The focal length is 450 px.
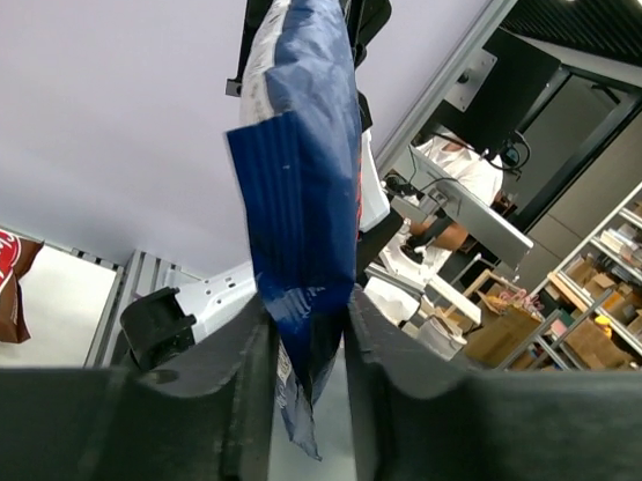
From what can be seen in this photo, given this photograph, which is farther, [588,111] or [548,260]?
[588,111]

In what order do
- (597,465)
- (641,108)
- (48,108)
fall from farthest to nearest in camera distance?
1. (641,108)
2. (48,108)
3. (597,465)

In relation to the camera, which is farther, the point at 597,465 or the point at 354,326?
the point at 354,326

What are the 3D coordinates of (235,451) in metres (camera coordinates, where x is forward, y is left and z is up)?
(0.065, 0.012, -0.031)

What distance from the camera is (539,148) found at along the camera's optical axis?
500.0cm

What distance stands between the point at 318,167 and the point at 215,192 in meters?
0.741

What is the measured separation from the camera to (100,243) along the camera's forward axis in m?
0.814

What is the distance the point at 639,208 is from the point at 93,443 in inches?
185.10

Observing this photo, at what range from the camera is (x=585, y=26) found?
4.431 metres

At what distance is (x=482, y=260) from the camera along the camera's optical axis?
13.287 ft

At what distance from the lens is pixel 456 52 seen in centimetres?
74.7

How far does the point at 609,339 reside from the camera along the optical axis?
3.315 m

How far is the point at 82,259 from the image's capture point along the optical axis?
73.4 centimetres

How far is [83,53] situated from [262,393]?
716 millimetres

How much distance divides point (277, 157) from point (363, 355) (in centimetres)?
4.4

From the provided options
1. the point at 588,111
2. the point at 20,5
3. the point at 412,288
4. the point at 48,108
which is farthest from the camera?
the point at 588,111

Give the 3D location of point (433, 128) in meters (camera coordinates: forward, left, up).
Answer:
(0.949, -0.237, 0.236)

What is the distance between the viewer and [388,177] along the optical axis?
1.053 meters

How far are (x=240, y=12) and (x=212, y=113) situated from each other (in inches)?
6.33

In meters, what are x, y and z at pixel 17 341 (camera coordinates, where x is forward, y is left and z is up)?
(0.517, 0.351, -0.117)

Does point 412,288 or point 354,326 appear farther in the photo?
point 412,288

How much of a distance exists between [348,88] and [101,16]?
2.175 ft

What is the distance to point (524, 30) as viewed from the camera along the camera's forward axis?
5.564 metres
